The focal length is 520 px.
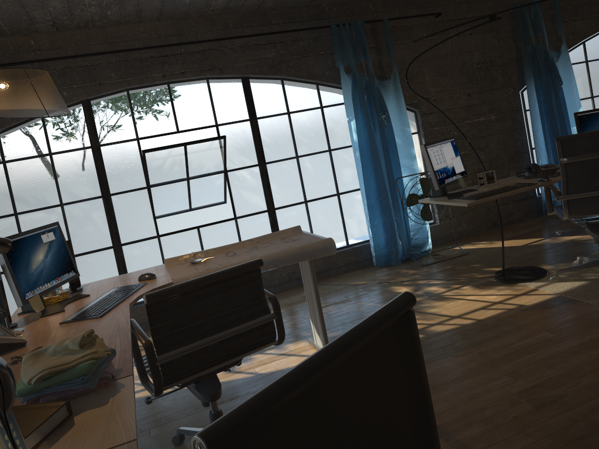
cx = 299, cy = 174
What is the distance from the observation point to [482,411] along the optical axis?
2.23 m

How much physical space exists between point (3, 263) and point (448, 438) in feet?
6.61

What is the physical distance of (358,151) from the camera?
190 inches

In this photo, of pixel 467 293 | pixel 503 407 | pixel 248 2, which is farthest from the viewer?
pixel 248 2

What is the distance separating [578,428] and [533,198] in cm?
397

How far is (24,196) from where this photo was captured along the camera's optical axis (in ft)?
61.0

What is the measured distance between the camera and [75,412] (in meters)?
1.28

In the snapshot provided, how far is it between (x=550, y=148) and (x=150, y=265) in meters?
14.2

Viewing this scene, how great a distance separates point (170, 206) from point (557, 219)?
46.7 ft

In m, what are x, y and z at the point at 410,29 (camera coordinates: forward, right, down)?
(5.13, 1.11, -1.44)

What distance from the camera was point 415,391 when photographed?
32.6 inches

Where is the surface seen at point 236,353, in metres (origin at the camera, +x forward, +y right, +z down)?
(2.05, -0.25, 0.71)

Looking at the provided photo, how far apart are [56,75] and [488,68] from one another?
4155mm

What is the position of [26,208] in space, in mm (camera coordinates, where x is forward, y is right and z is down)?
(18472, -9783, 1219)

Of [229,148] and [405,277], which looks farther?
[229,148]

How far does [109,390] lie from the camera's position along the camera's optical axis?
1379 mm

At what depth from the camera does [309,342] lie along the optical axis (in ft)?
10.9

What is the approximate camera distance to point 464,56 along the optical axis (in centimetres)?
534

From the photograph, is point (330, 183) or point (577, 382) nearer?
point (577, 382)

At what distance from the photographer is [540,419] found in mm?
2098

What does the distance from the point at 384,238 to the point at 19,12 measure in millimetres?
3452

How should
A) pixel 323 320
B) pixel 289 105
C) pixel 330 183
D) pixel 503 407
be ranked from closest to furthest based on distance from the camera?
1. pixel 503 407
2. pixel 323 320
3. pixel 330 183
4. pixel 289 105

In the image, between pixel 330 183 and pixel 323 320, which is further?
pixel 330 183
